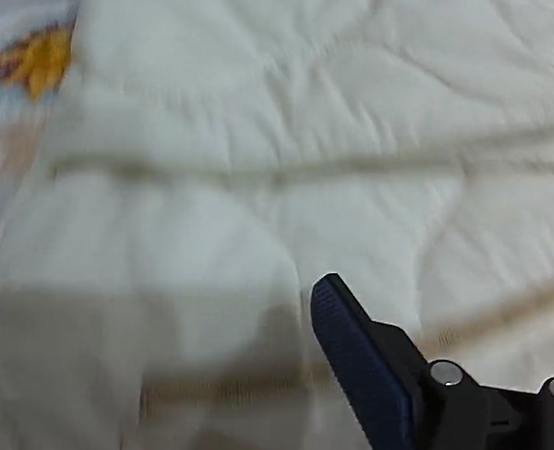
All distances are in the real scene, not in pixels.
Question: What distance is there between point <110, 46> and point <214, 262>?
Answer: approximately 3.7 in

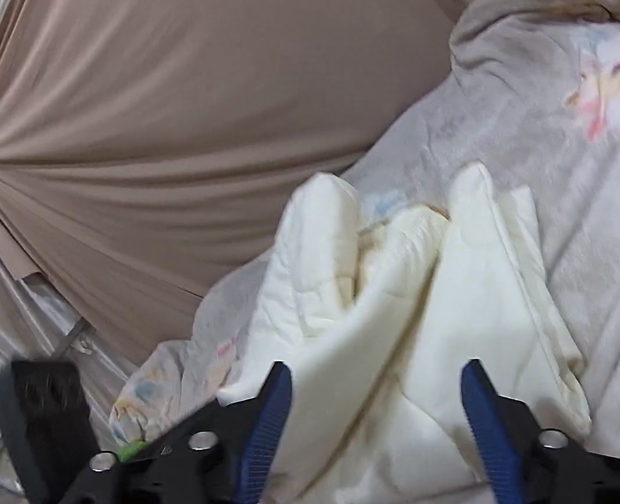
Question: What distance is there between point <427, 66> and point <601, 272>?
Answer: approximately 24.3 in

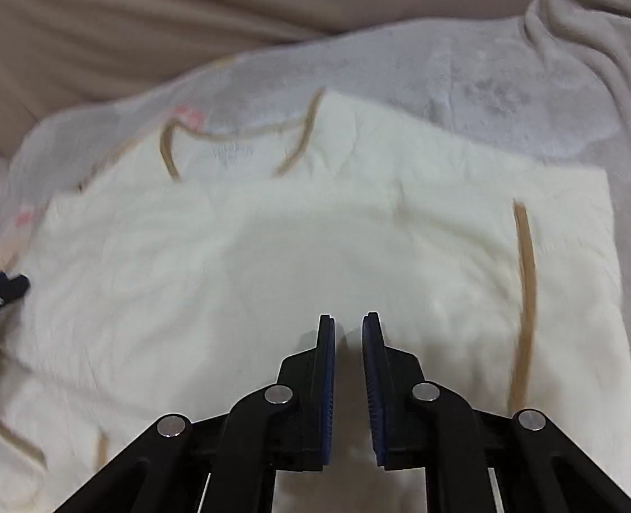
Question: What distance is there between point <554, 108> and point <590, 268>?
Answer: approximately 7.5 in

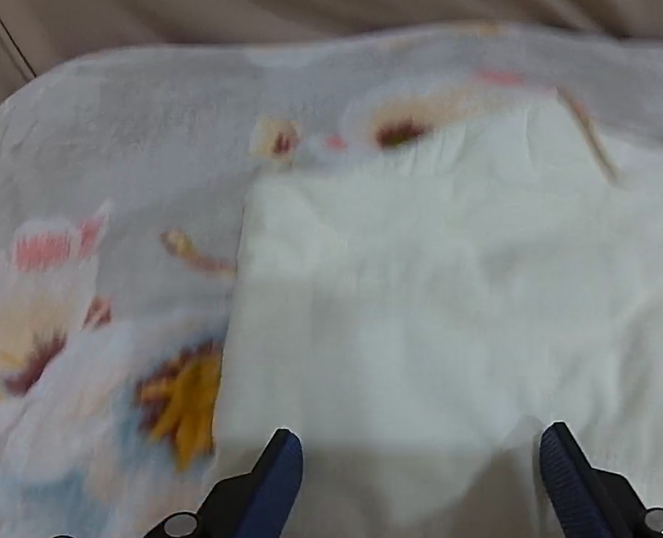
Question: What distance is there between point <120, 241> and point <411, 416>?
Answer: approximately 9.0 in

